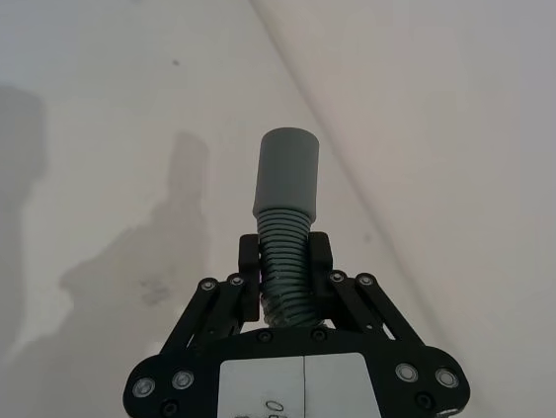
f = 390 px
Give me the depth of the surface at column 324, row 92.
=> About 42.3 centimeters.
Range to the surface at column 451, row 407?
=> About 9.7 centimeters.
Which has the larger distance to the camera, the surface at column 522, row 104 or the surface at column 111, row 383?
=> The surface at column 522, row 104.
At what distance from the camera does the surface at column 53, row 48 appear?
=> About 21.1 centimeters.
